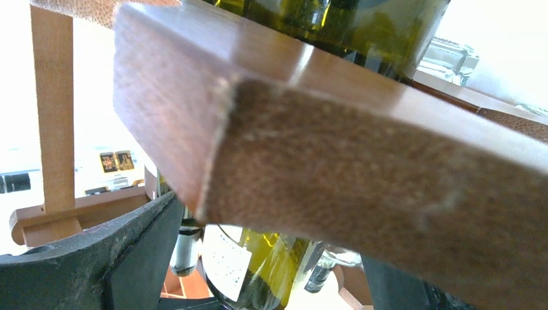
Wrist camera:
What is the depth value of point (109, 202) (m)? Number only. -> 0.286
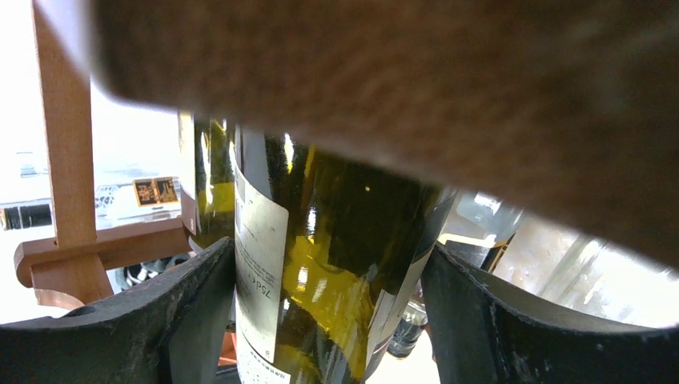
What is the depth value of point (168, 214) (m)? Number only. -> 0.548
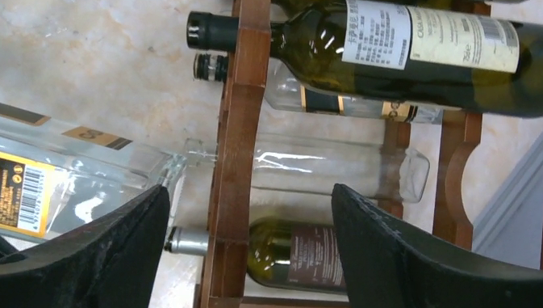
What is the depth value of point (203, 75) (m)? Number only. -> 0.372
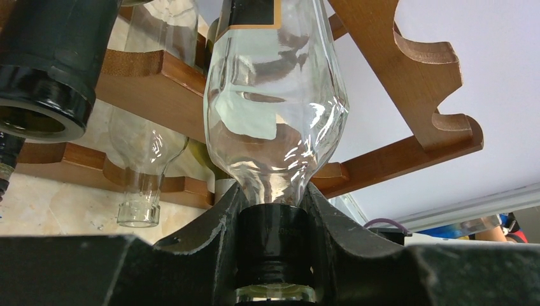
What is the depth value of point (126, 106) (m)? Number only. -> 0.137
